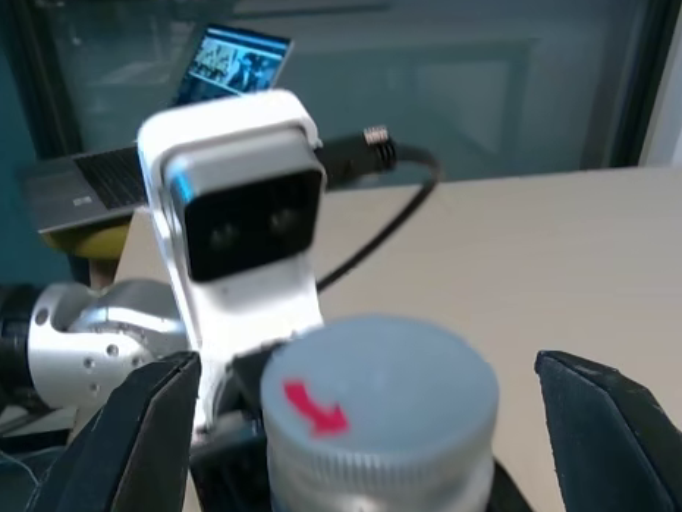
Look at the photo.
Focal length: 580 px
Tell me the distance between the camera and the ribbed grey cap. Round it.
0.13 metres
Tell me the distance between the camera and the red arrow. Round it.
0.13 metres
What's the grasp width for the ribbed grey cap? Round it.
0.05 metres
